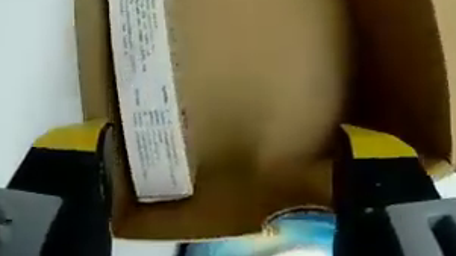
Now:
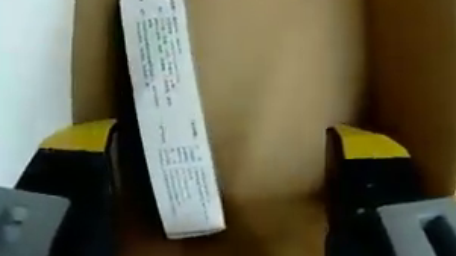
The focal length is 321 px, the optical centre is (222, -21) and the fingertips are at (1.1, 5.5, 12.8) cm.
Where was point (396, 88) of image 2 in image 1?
[383, 47]
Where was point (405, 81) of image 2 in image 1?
[385, 36]
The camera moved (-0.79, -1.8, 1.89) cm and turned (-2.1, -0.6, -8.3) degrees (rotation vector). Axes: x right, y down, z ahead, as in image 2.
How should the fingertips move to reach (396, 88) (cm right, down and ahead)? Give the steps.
Same point in image 1: (383, 47)
Lens distortion: too large to triangulate
Depth ≈ 15.0 cm
Right of the camera ≈ 9.5 cm
Down from the camera ≈ 6.0 cm
From the fingertips = (right, down, depth) - fingertips = (9.5, 6.0, 15.0) - (1.1, 5.5, 12.8) = (8.4, 0.5, 2.2) cm
Would closing now pinch that exact spot? no
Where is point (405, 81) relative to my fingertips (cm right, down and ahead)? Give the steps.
Same point in image 1: (385, 36)
Lens distortion: too large to triangulate
Depth ≈ 14.3 cm
Right of the camera ≈ 9.6 cm
Down from the camera ≈ 5.3 cm
From the fingertips = (right, down, depth) - fingertips = (9.6, 5.3, 14.3) - (1.1, 5.5, 12.8) = (8.5, -0.2, 1.5) cm
Would closing now pinch that exact spot? no
